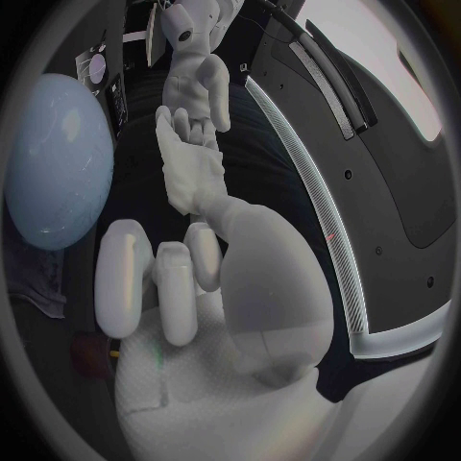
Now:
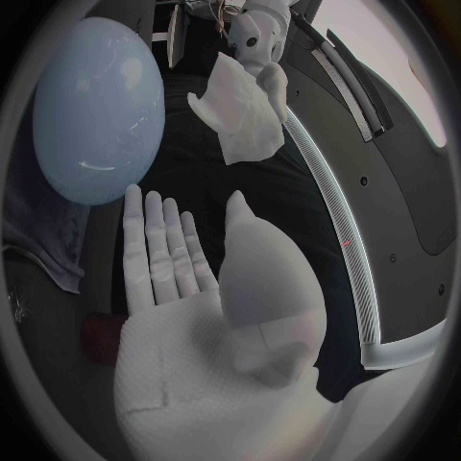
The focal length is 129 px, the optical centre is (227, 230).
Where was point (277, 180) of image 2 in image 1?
[258, 176]
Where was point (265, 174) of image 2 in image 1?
[246, 171]
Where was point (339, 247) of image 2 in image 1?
[324, 240]
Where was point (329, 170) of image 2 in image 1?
[313, 163]
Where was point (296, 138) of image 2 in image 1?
[279, 132]
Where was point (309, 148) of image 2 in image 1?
[293, 141]
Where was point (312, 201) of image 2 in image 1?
[295, 195]
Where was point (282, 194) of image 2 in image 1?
[264, 191]
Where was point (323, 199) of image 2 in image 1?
[307, 192]
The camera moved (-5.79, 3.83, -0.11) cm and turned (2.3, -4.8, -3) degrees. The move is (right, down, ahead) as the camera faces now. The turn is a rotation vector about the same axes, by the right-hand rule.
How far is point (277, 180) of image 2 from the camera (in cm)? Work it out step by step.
Same point in image 1: (258, 176)
Lens distortion: too large to triangulate
Depth: about 98.9 cm
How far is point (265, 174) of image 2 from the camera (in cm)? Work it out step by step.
Same point in image 1: (246, 171)
Lens distortion: too large to triangulate
Depth: about 96.8 cm
